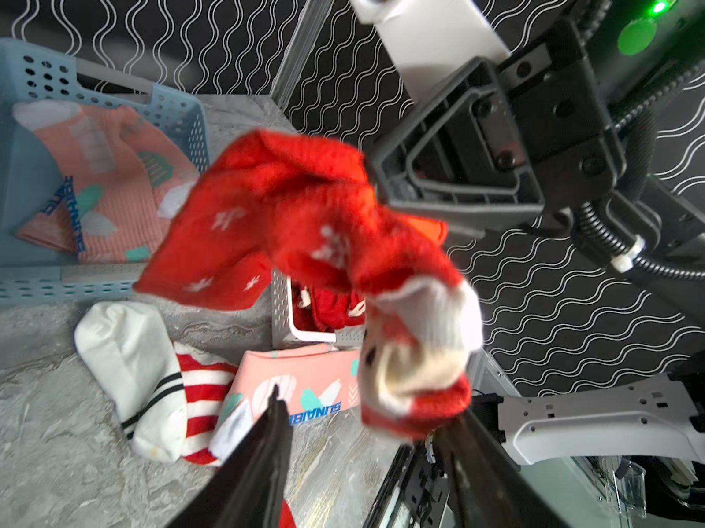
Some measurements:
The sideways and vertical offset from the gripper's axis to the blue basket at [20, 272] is 29.4 cm left and 4.0 cm down.
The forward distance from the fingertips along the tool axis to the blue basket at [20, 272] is 15.2 cm.
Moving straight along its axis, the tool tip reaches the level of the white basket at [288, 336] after 22.6 cm.
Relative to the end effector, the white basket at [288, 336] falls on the left.
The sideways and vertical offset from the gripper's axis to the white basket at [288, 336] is 10.2 cm left and 17.2 cm down.
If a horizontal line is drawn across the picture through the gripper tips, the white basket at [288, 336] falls above it.
